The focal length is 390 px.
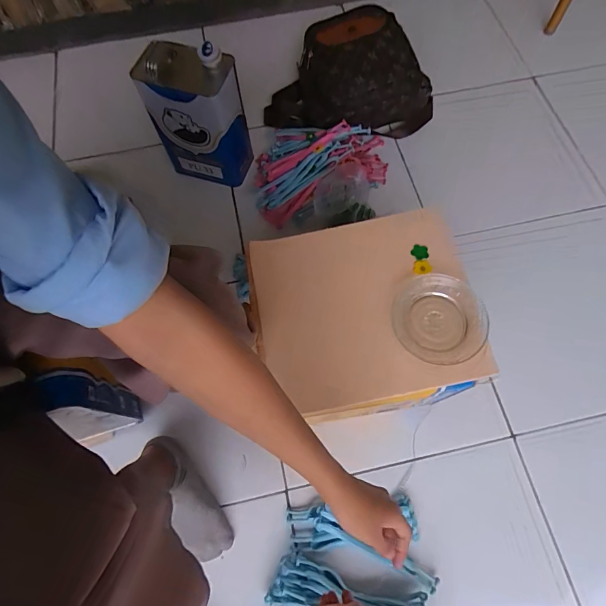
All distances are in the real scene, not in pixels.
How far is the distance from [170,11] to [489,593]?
136.3 cm

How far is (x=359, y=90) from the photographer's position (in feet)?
2.555

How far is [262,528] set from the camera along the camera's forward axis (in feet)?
2.014

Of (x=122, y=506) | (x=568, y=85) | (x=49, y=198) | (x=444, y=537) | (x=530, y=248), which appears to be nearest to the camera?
(x=49, y=198)

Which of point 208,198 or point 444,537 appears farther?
point 208,198

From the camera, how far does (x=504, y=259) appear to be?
0.834 m

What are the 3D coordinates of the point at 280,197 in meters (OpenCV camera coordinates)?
(-0.048, -0.219, 0.805)

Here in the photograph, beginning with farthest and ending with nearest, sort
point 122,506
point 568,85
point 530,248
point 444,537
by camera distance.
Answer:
point 568,85, point 530,248, point 444,537, point 122,506

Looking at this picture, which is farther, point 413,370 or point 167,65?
point 167,65

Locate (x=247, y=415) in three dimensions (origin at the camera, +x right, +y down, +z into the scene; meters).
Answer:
(-0.044, 0.088, 0.303)

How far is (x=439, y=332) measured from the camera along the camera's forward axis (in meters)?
0.474

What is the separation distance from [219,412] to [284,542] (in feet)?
1.353

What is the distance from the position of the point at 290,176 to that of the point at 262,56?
17.61 inches

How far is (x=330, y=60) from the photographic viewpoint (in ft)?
2.606

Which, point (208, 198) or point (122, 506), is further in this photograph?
point (208, 198)

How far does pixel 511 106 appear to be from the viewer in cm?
91.1

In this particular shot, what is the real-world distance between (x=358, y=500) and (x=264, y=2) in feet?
3.802

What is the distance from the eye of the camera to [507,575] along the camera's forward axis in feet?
1.868

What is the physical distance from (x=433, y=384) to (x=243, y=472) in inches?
14.74

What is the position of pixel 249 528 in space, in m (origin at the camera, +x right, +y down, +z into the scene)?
(-0.085, 0.359, 0.615)

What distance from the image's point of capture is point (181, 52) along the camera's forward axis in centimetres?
66.8

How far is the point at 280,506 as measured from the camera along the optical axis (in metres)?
0.626

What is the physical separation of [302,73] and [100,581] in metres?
0.931
